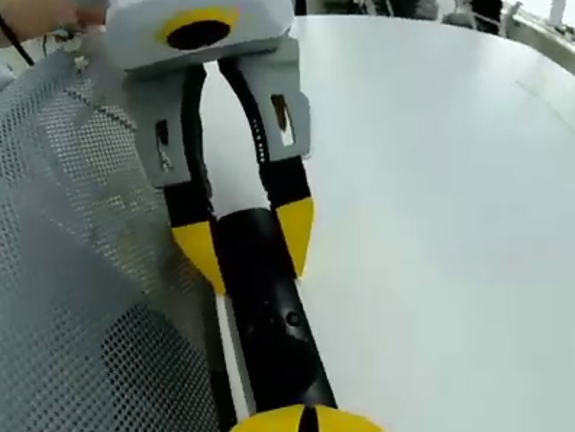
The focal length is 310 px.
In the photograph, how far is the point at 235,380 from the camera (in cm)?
13.9

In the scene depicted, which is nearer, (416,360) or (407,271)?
(416,360)

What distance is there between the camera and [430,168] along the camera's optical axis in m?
0.24

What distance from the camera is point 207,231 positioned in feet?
0.49

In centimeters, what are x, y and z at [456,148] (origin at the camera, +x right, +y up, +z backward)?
(16.4, 7.1, -26.3)

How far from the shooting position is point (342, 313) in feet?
0.53

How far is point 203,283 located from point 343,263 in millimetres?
88

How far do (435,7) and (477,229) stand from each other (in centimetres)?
290.2

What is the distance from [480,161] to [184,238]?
0.872 ft

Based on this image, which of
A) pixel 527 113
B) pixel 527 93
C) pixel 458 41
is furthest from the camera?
pixel 458 41

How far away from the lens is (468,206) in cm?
21.2

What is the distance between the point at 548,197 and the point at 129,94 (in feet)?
1.12

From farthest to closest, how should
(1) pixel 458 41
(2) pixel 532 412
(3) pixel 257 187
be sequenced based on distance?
1. (1) pixel 458 41
2. (3) pixel 257 187
3. (2) pixel 532 412

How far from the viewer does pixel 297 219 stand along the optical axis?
0.16 m

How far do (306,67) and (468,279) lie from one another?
1.176ft

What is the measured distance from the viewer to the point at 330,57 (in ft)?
1.43

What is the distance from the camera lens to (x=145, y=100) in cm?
13.2

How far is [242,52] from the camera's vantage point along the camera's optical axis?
0.13 metres

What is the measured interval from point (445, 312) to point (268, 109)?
0.489 ft

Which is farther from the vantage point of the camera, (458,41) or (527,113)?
(458,41)

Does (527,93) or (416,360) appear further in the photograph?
(527,93)

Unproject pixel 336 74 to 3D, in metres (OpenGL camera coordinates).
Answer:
(0.063, 0.194, -0.382)

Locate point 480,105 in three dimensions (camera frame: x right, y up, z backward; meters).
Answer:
(0.255, 0.160, -0.336)
